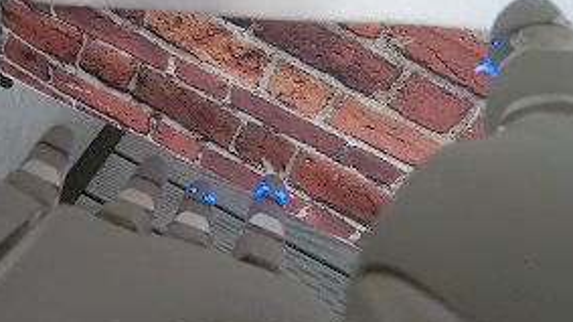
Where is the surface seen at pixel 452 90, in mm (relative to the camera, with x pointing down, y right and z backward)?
(-80, 193, -566)

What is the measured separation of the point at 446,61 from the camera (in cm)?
54.2

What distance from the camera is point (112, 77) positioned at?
2.251ft

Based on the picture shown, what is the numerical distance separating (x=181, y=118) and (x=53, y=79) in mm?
236

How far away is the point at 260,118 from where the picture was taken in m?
0.68

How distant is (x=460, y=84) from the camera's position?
55.8 cm

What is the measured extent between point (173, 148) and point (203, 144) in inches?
2.23

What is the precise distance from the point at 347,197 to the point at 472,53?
28.4 centimetres

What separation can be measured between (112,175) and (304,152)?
1060mm

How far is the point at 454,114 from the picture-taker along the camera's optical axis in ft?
1.93

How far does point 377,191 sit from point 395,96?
6.90 inches

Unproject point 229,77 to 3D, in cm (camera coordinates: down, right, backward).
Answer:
(-11.1, -8.4, -63.6)

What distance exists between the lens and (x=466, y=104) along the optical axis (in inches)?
22.56

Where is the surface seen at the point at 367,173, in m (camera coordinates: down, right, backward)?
(0.015, 0.116, -0.699)

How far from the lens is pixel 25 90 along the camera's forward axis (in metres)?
0.94

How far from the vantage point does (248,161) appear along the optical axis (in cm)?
72.3

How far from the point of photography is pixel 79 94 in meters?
0.72
